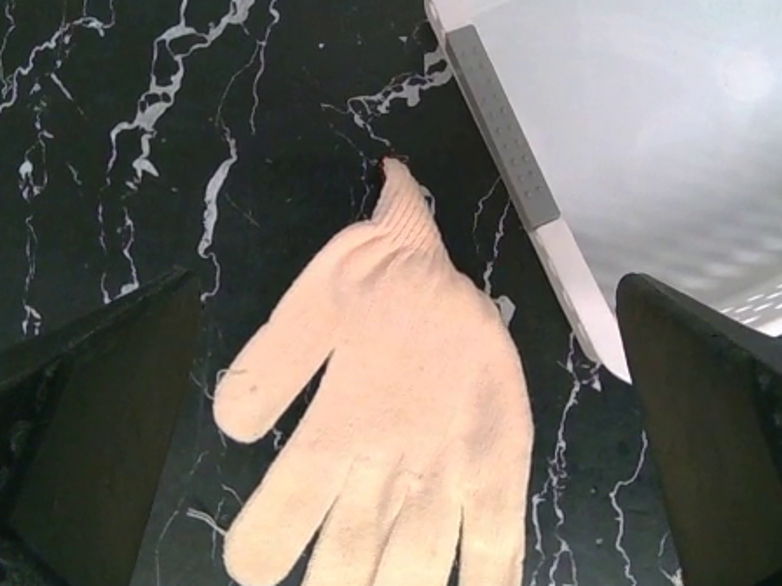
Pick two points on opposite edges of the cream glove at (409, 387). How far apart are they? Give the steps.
Actual size ≈ 13.2 cm
Endpoints: (219, 387), (524, 387)
Size in pixels = 524 - 219 = 305 px
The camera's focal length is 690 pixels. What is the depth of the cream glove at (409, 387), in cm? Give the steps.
Depth = focal length × actual size / size in pixels = 690 × 13.2 / 305 = 29.9 cm
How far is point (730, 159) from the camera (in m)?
0.329
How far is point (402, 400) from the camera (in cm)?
29.3
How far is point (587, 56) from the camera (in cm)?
34.1
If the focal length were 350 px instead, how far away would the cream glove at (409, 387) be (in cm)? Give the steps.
Depth = focal length × actual size / size in pixels = 350 × 13.2 / 305 = 15.1 cm
